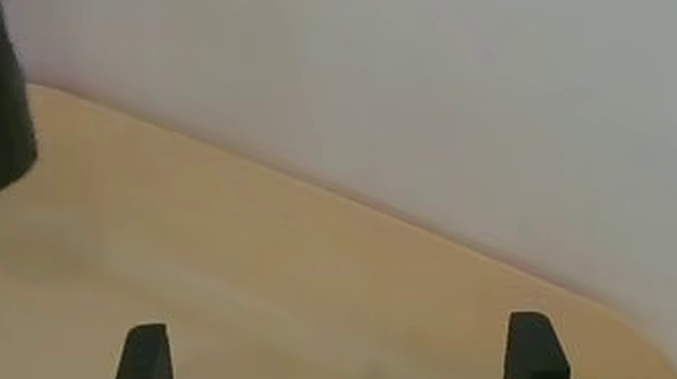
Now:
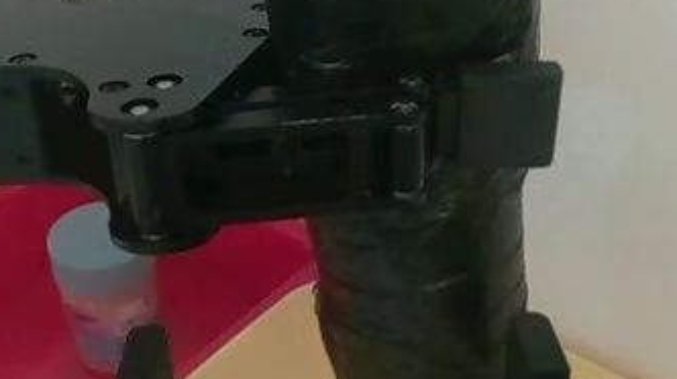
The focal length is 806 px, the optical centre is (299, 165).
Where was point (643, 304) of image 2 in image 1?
[259, 87]
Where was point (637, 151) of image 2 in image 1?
out of view
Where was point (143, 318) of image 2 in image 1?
out of view
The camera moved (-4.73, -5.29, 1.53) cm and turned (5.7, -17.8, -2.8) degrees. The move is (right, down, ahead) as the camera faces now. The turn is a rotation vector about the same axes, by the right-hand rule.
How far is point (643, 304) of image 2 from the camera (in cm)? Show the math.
Match in image 1: (259, 87)
Lens distortion: small
Without the rotation = (259, 87) rotated by (-5.7, 17.8, 2.8) degrees = (516, 171)
Parallax in y = 171 - 304 = -133 px
Pixels from centre = 171 - 165 = 6 px
Depth = (focal length * move down - pixels from centre * move ahead) / parallax = (806 * (-5.29) - 6 * 1.53) / (-133) = (-4263.74 - 9.18) / (-133) = -4272.92 / (-133) = 32.1 cm
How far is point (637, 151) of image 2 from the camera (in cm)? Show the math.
Match in image 1: out of view, so can't triangulate
Depth ≈ 29.1 cm
